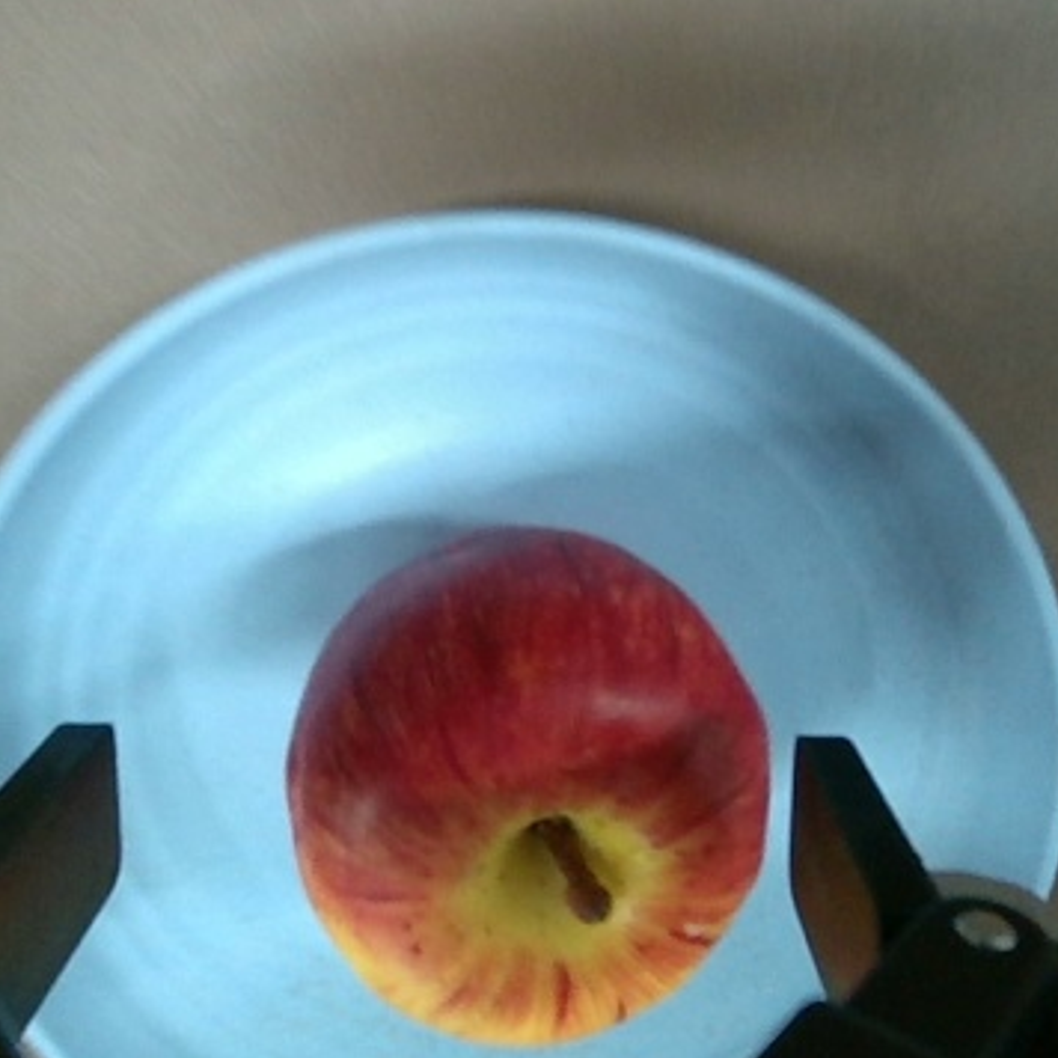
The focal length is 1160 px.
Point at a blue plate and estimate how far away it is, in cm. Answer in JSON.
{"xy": [378, 390], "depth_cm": 20.3}
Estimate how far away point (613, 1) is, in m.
0.198
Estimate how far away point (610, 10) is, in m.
0.198
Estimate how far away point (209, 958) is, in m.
0.225
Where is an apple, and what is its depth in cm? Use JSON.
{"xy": [530, 756], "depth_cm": 15.0}
